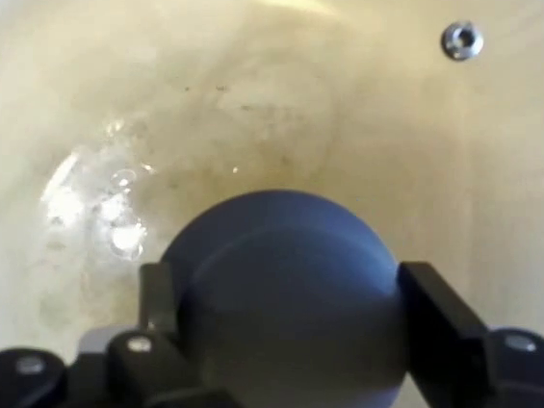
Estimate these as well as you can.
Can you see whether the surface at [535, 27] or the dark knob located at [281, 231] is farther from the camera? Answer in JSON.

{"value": "surface at [535, 27]"}

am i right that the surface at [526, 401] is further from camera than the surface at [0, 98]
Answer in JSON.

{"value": false}

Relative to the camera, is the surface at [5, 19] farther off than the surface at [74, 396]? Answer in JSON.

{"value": true}

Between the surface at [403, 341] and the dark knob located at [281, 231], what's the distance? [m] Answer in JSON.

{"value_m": 0.037}

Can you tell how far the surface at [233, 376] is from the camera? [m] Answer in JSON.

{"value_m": 0.159}

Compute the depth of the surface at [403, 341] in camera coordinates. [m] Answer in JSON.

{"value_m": 0.165}

